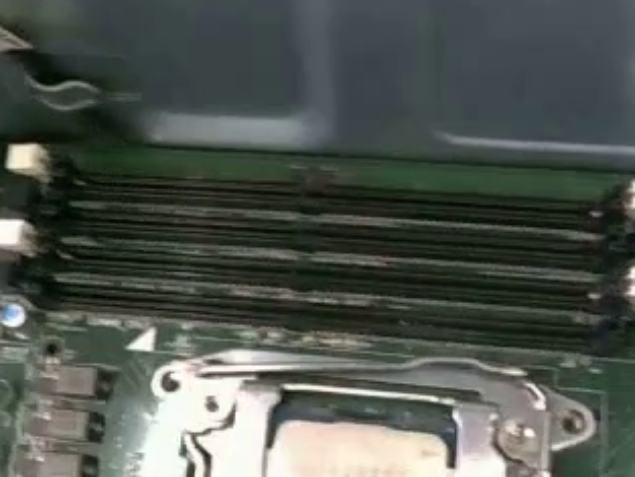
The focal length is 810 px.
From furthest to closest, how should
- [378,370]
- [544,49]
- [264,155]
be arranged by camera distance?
[264,155] > [378,370] > [544,49]

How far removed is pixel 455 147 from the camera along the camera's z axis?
20.3cm

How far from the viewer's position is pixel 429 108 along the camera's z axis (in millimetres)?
189

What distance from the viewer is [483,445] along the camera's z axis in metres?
0.174

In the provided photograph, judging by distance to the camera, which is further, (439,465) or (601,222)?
(601,222)

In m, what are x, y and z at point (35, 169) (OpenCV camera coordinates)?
(-0.069, -0.017, 0.197)

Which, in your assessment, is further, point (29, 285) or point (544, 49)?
point (29, 285)

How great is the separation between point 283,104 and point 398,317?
58 mm

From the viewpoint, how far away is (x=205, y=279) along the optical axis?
19.8 centimetres

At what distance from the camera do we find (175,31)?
174mm

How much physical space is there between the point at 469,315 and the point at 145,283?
80 millimetres

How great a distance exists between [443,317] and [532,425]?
1.26 inches

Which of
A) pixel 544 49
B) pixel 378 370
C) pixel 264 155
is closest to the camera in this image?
pixel 544 49

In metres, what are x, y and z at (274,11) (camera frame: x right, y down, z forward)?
(-0.009, -0.044, 0.164)

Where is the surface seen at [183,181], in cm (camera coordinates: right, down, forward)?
(-3.4, -1.4, 20.9)

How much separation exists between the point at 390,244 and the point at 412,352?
1.06 inches

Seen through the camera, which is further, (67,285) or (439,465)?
(67,285)

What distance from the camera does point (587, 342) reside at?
185 millimetres

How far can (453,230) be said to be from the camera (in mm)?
199

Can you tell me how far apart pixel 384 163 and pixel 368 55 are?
39 mm

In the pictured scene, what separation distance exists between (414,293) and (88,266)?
8.1 cm

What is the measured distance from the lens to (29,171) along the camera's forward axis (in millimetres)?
198

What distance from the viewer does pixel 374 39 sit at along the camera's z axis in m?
0.168
